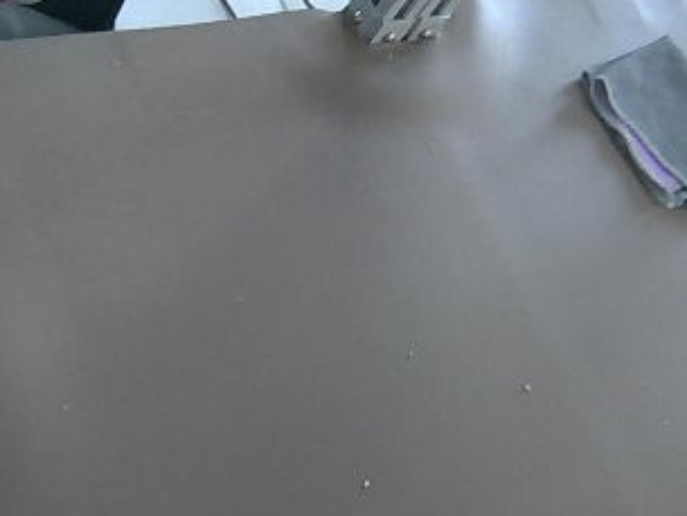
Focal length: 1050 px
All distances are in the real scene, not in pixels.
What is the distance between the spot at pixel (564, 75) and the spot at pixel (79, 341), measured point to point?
0.441 m.
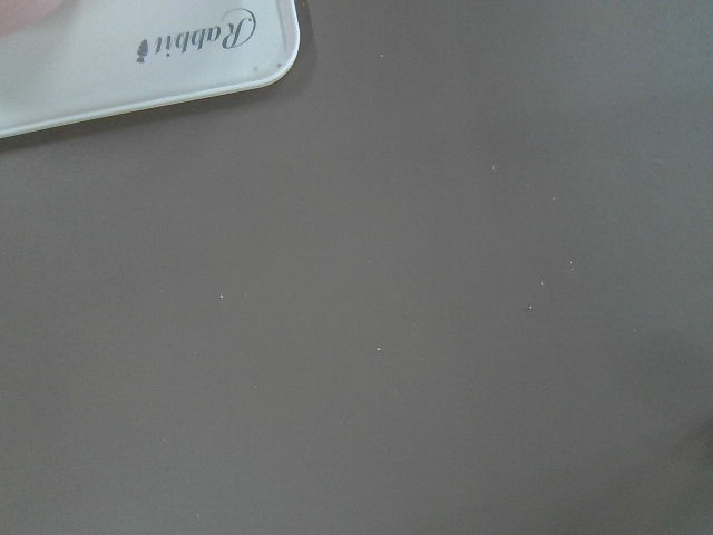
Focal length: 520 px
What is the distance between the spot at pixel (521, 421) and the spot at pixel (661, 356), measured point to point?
0.108 m.
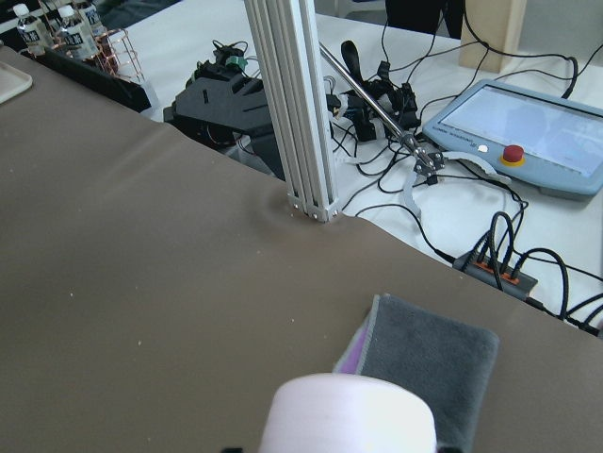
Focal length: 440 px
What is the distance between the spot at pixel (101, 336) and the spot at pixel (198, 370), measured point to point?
0.133 m.
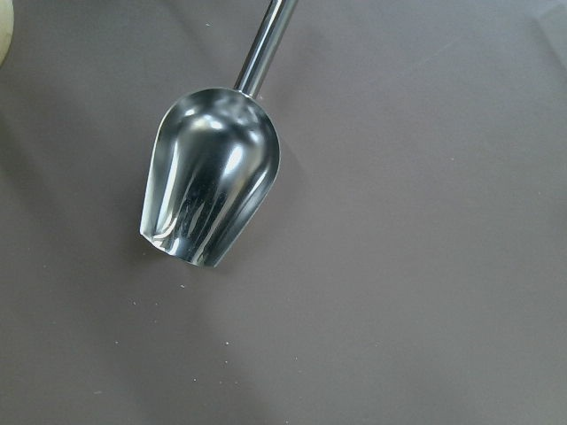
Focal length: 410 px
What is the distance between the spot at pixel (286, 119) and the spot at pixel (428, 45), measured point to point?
0.136 m.
